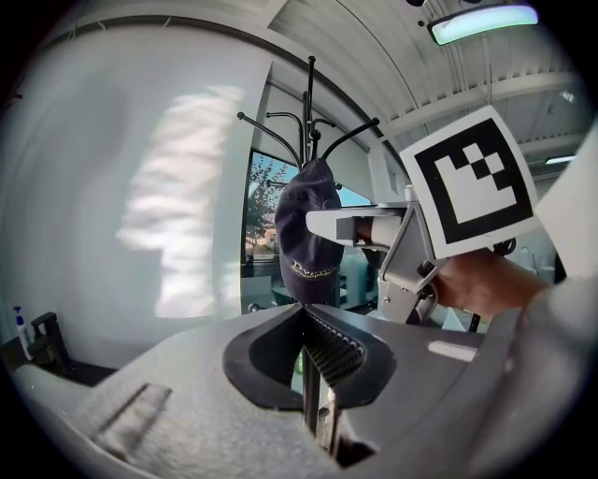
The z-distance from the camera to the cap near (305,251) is 20.7cm.
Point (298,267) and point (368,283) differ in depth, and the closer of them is point (298,267).
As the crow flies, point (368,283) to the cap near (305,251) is 171.7cm.
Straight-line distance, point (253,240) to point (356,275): 117.4cm.
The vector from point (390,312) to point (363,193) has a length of 162.9cm.
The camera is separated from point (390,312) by 10.0cm.
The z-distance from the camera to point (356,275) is 144.2cm.
